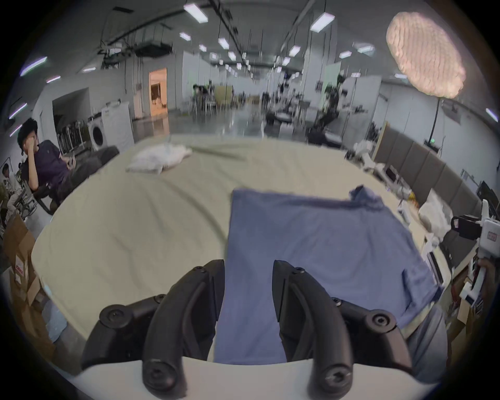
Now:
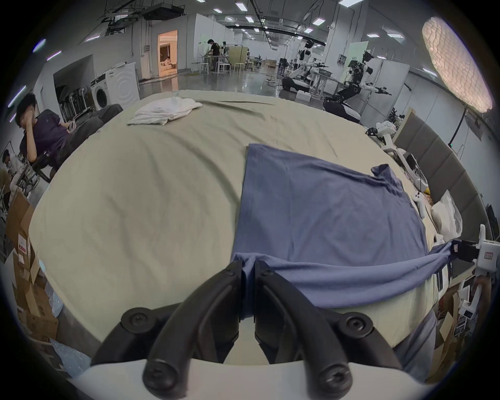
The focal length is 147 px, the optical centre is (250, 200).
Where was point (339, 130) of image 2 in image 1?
[317, 161]
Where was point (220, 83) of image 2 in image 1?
[208, 122]
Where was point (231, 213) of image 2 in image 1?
[221, 249]
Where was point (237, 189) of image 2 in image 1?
[225, 231]
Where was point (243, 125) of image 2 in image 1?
[228, 170]
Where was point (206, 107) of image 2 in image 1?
[196, 154]
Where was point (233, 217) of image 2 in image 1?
[223, 253]
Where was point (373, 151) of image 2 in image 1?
[351, 174]
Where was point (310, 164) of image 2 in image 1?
[288, 200]
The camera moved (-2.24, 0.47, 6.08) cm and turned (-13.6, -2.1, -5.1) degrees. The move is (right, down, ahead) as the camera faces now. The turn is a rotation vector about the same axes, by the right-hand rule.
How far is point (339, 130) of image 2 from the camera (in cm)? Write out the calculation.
Match in image 1: (317, 161)
Lens distortion: too large to triangulate
Depth ≈ 57.9 cm
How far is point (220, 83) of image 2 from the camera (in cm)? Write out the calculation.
Match in image 1: (208, 122)
Lens distortion: too large to triangulate
Depth ≈ 291.1 cm
